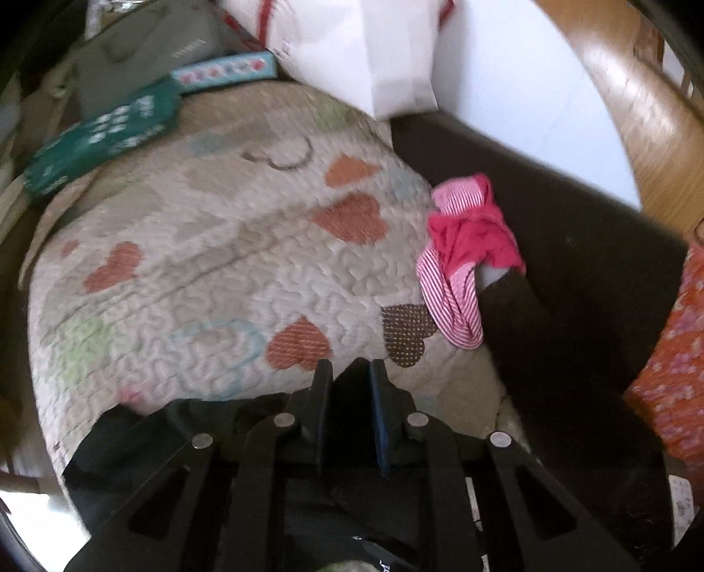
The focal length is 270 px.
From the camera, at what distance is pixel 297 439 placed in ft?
0.22

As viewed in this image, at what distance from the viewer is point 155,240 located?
0.880 feet

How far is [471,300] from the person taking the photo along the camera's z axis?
0.27 meters

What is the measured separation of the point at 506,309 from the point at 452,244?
0.10m

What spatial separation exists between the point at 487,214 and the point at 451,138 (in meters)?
0.19

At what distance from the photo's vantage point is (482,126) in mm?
432

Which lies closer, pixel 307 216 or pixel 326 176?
pixel 307 216

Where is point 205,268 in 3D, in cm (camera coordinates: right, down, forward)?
(-16.2, -3.1, 26.9)

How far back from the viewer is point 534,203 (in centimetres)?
31.5

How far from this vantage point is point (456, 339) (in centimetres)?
28.7

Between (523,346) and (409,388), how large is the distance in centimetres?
13.5

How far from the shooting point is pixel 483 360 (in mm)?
284

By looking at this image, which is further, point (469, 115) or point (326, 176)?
point (469, 115)

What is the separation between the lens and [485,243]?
0.945ft

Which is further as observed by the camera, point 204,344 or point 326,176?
point 326,176

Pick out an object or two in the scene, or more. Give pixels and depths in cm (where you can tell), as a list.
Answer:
- orange floral cloth (678,352)
- white bag (374,48)
- dark cloth (572,263): 28.2 cm
- pants (185,431)
- grey box (145,57)
- quilted bed cover (211,263): 27.2 cm

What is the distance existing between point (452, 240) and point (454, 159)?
0.660 feet

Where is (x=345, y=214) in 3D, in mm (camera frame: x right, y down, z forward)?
(-7, -105, 339)
